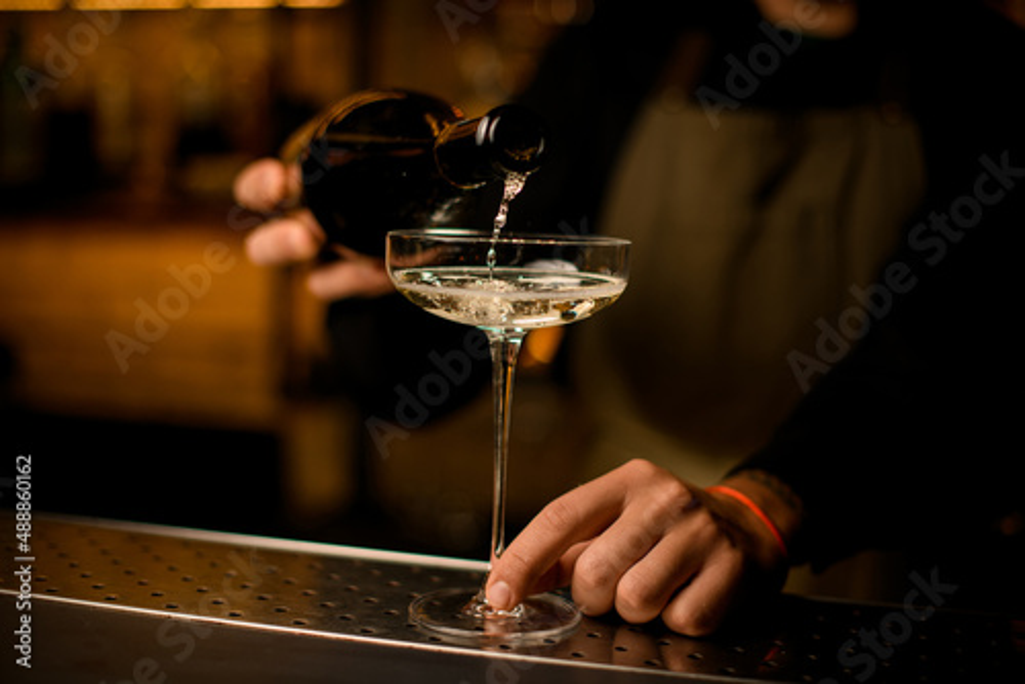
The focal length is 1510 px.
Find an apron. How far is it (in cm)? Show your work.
Position in the image: (734, 271)
Endpoints: (603, 472), (833, 111)
Size in pixels = √((833 - 603)² + (472 - 111)²) = 428 px
True size ≈ 31.6 cm
Depth = focal length · true size / size in pixels = 1510 · 31.6 / 428 = 111.5 cm
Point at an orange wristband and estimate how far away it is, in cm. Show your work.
Position in the image: (755, 513)
Endpoints: (714, 486), (788, 553)
Size in pixels = √((788 - 714)² + (553 - 486)²) = 100 px
True size ≈ 5.0 cm
Depth = focal length · true size / size in pixels = 1510 · 5.0 / 100 = 75.5 cm
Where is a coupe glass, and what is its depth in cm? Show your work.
Position in the image: (505, 316)
Endpoints: (493, 639), (509, 238)
Size in pixels = √((509 - 493)² + (639 - 238)²) = 401 px
True size ≈ 17.1 cm
Depth = focal length · true size / size in pixels = 1510 · 17.1 / 401 = 64.4 cm
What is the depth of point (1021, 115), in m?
1.071
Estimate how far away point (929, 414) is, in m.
0.978
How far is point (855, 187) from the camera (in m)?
1.087
